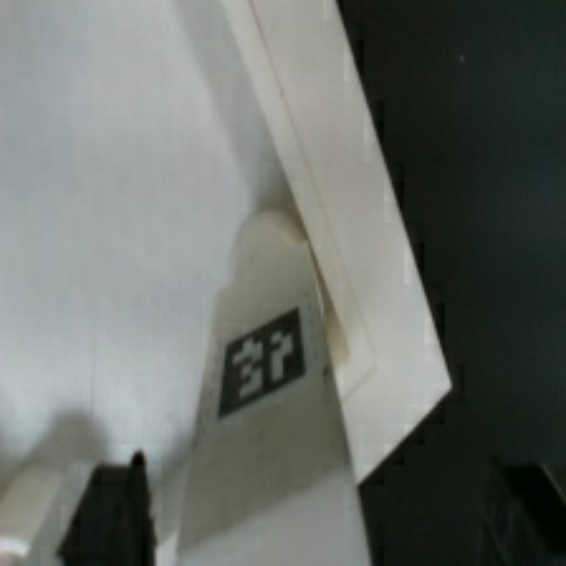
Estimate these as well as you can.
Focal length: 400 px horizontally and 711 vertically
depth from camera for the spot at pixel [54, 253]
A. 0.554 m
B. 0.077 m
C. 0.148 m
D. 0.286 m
C. 0.148 m

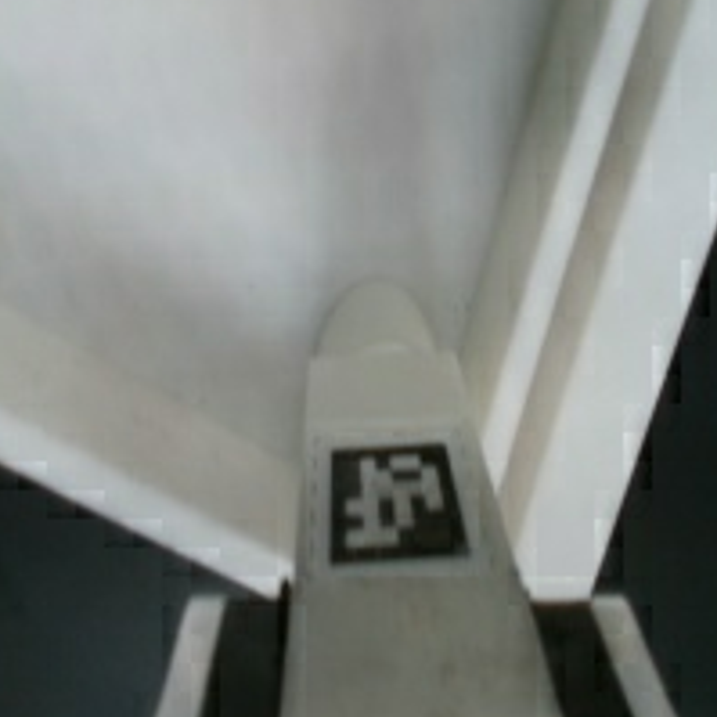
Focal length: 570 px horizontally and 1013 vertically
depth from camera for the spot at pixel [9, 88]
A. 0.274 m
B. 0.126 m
B. 0.126 m

